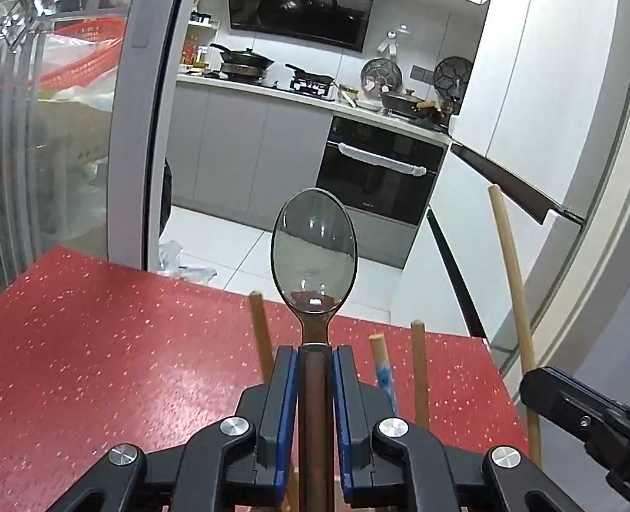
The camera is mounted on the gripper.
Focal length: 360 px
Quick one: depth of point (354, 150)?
5.9 feet.
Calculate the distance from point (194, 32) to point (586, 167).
7.9 feet.
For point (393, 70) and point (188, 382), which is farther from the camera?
Point (393, 70).
